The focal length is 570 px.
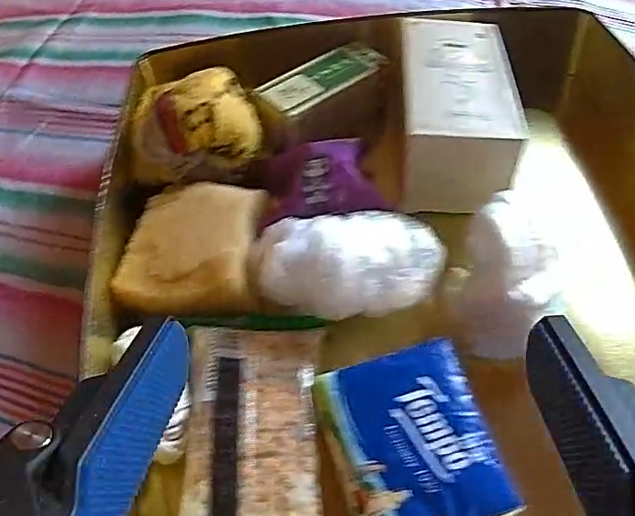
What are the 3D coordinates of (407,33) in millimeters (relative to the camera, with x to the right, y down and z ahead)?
(46, -114, 269)

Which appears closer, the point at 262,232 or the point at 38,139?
the point at 262,232

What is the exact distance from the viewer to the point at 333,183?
0.24 meters

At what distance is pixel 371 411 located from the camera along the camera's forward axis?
0.19m

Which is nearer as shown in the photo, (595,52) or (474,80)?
(474,80)

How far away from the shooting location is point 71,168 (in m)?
0.31

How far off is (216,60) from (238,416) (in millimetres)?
195

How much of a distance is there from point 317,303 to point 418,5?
0.28 m

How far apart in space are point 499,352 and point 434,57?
143 millimetres

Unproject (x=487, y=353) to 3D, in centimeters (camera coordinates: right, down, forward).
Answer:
(6.8, 4.0, 21.8)

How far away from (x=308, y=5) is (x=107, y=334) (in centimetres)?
29.4

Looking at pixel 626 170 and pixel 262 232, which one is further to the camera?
pixel 626 170

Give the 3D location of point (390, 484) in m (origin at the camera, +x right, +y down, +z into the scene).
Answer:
(0.023, 0.077, 0.177)

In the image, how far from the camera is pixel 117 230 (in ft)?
0.78

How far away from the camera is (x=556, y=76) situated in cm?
31.9

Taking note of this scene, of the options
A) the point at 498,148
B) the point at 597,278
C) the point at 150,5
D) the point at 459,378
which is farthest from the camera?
the point at 150,5

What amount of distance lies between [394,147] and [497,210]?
0.10 meters

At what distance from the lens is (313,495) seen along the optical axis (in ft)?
0.60

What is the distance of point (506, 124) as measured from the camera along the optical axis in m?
0.23

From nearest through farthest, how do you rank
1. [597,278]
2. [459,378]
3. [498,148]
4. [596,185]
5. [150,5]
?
[459,378]
[498,148]
[597,278]
[596,185]
[150,5]

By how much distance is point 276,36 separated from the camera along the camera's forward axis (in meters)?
0.29

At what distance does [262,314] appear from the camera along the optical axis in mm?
224

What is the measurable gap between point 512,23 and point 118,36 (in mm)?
285
